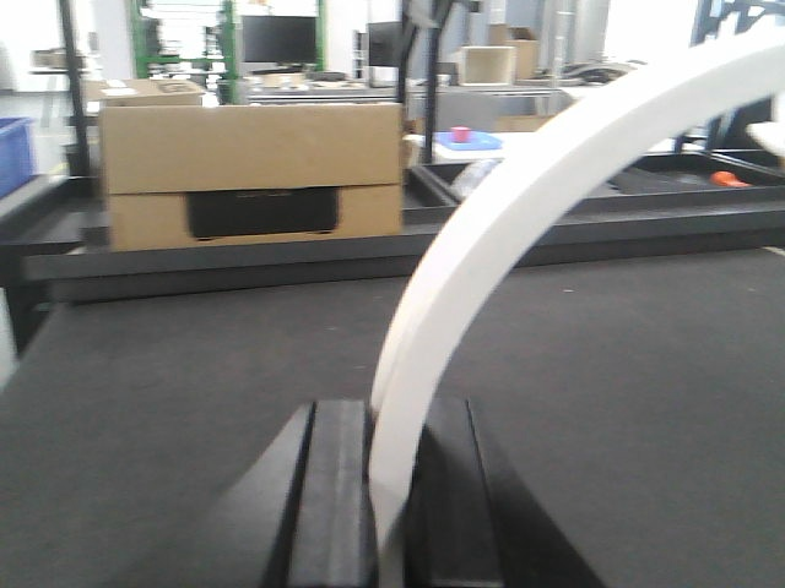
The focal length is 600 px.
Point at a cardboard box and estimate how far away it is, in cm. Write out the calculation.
Position in the image: (225, 174)
Edges: (103, 179), (400, 168)
Apparent size = sqrt((400 - 103)**2 + (179 - 168)**2) = 297 px
Actual size ~ 44.9 cm
Depth = focal length * actual size / apparent size = 600 * 44.9 / 297 = 90.7 cm
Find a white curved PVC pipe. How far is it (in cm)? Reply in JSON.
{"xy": [595, 137], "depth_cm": 8.1}
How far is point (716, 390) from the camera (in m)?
0.717
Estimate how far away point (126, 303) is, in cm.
93.2
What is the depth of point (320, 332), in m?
0.845
